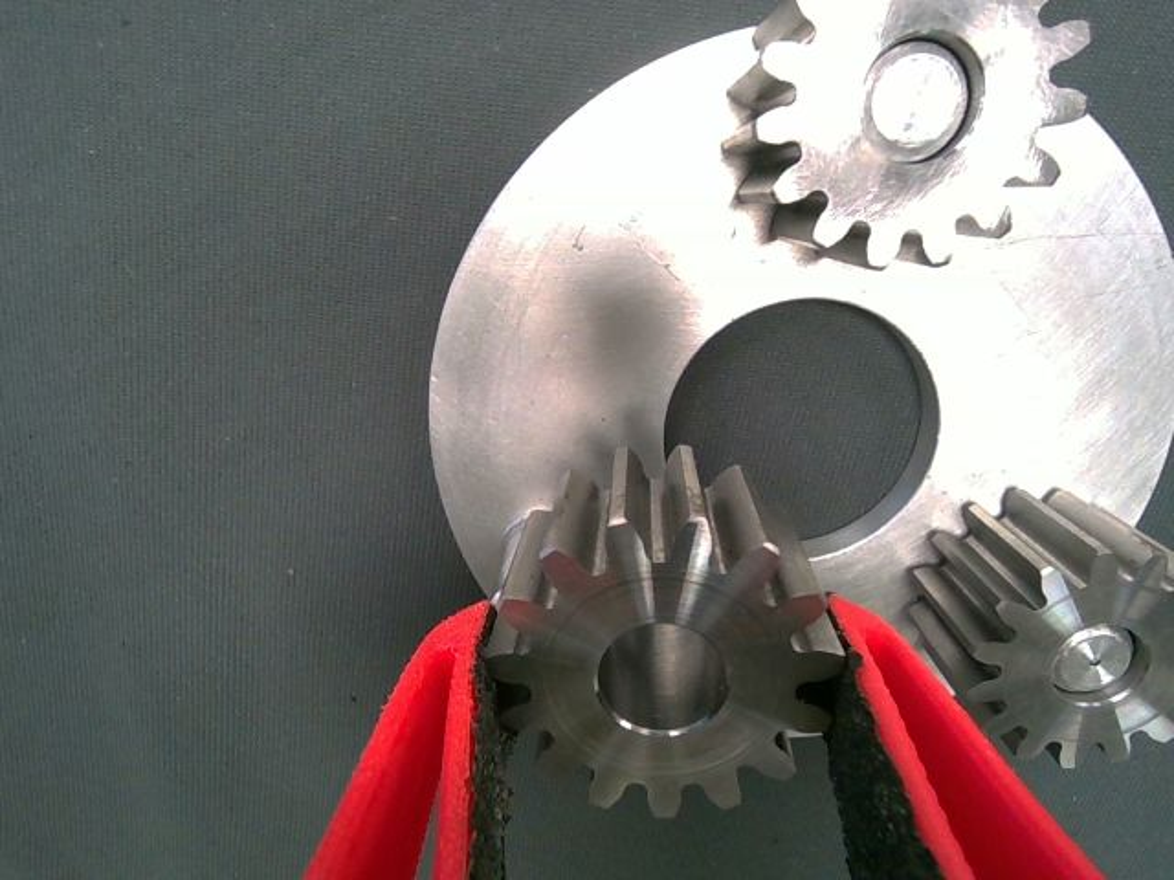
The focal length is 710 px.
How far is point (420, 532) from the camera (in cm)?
13.9
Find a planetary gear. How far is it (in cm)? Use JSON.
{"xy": [663, 627], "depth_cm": 8.7}
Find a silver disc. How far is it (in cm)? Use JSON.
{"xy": [617, 252], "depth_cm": 11.2}
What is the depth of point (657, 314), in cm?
11.6
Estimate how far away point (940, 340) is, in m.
0.118
